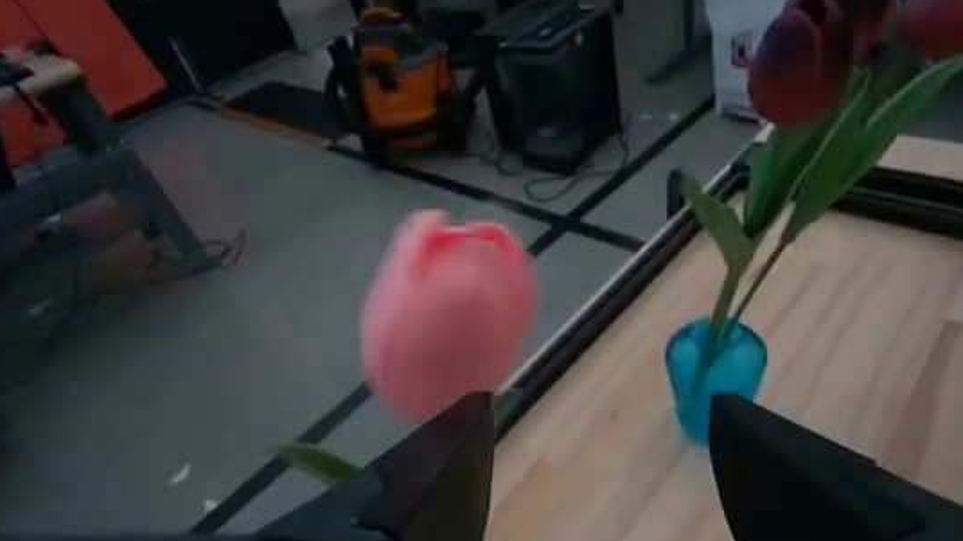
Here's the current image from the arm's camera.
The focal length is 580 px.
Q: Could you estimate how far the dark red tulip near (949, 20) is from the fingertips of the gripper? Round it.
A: ~0.23 m
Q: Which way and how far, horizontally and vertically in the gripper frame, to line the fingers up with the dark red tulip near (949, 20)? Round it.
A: 0.14 m to the right and 0.09 m up
